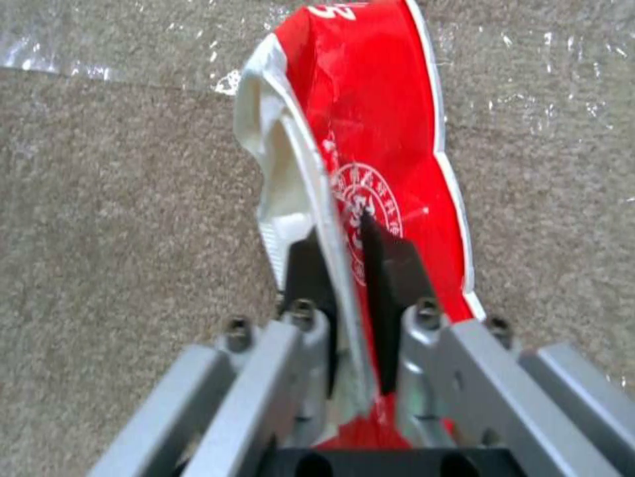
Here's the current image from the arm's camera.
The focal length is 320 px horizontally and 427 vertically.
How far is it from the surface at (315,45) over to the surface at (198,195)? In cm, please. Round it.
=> 8
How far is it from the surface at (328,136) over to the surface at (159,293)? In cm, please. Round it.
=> 10
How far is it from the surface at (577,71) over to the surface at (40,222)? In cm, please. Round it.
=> 27
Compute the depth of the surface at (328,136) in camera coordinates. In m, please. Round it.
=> 0.12
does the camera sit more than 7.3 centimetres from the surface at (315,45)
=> Yes.
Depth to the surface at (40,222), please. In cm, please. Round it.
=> 16
